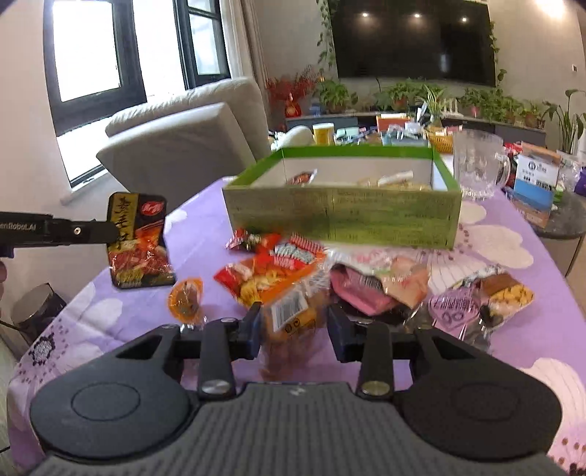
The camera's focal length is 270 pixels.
(1) Does this frame include the green cardboard box? (yes/no)
Solution: Yes
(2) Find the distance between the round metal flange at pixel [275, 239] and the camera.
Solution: I'd need a view that shows the round metal flange, and this one doesn't.
(3) how far is it the surface at [445, 180] to the surface at [461, 124]
Solution: I get 238.1 centimetres.
